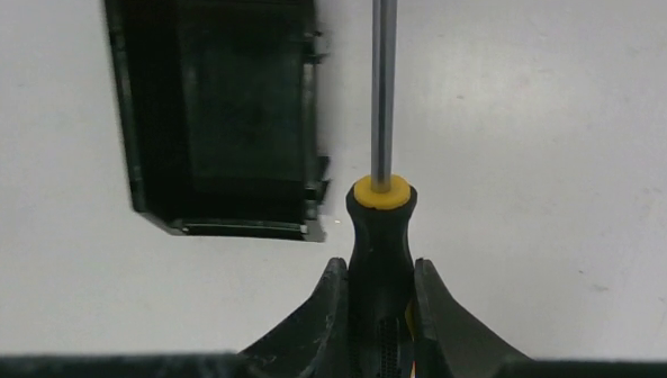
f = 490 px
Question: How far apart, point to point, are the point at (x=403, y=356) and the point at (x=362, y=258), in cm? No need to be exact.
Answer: 3 cm.

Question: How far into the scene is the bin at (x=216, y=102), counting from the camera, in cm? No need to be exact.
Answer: 37 cm.

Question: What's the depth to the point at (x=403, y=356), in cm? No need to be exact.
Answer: 13 cm.

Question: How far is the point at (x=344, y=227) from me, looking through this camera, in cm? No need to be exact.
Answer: 40 cm.

